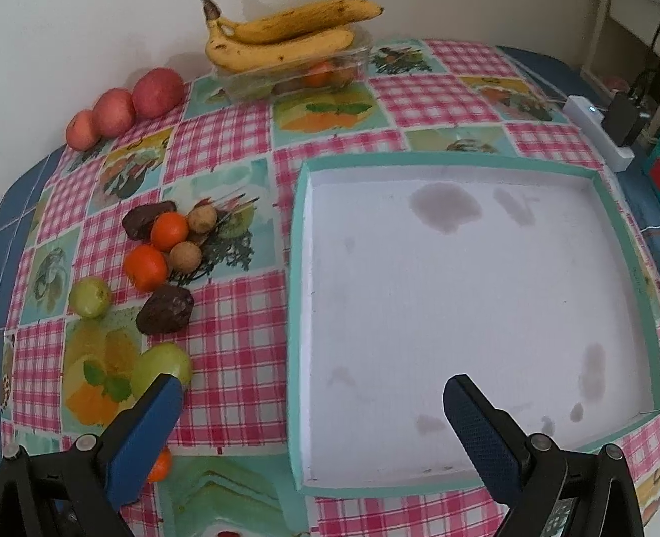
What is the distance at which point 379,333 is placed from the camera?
0.655 ft

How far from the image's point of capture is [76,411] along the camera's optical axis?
0.624 feet

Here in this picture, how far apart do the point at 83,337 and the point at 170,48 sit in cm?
43.8

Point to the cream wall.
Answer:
(62,18)

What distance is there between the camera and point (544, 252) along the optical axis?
212 millimetres

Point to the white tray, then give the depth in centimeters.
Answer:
(300, 255), 21.2 centimeters

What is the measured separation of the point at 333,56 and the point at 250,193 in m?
0.178

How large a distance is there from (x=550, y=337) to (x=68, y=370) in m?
0.424

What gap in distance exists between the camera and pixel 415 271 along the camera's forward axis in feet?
0.710

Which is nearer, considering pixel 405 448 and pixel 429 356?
pixel 405 448

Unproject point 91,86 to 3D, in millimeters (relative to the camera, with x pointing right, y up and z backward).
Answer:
(-409, 332, -348)

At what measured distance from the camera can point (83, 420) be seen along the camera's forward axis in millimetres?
186

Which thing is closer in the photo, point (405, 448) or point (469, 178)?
point (405, 448)

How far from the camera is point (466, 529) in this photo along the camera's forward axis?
132 mm

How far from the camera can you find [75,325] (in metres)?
0.230

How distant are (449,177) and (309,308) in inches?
6.44

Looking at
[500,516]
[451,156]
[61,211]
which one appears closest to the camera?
[500,516]

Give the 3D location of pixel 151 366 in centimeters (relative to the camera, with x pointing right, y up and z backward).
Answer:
(-11.7, -6.3, -17.2)

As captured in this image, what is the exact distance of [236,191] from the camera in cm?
27.1
